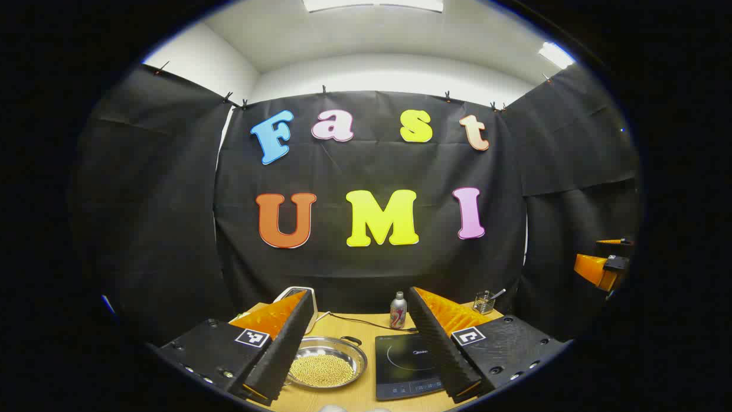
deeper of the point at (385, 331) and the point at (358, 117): point at (358, 117)
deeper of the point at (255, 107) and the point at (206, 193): point at (255, 107)
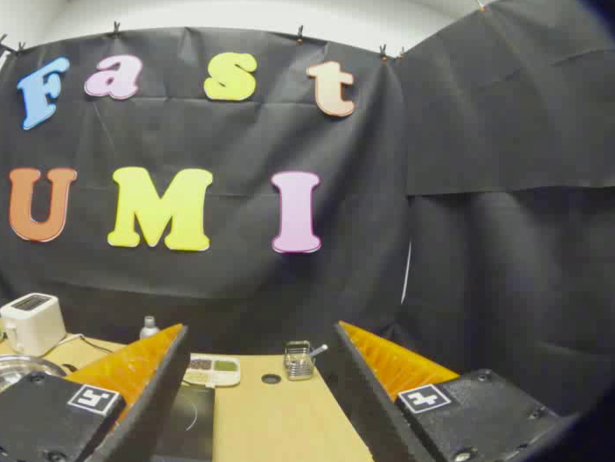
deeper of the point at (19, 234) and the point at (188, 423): point at (19, 234)
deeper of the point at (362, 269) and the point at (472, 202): point at (362, 269)
